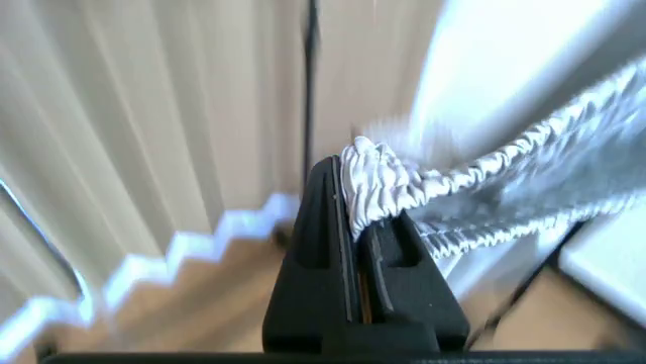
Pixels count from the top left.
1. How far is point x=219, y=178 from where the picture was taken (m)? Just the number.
1.057
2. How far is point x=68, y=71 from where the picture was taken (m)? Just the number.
0.641
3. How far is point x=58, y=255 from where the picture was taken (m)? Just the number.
0.849
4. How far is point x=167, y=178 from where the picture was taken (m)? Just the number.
0.936
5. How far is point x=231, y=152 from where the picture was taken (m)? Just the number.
1.014
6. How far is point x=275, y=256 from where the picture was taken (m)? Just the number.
1.177
